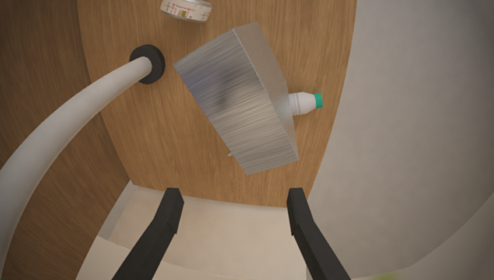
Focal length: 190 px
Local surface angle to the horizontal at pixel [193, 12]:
43 degrees
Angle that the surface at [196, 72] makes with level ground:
0 degrees
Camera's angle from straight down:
37 degrees
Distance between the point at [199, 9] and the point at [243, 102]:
20.6 cm
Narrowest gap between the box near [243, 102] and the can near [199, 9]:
4.5 cm
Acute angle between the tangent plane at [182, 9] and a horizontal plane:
17 degrees
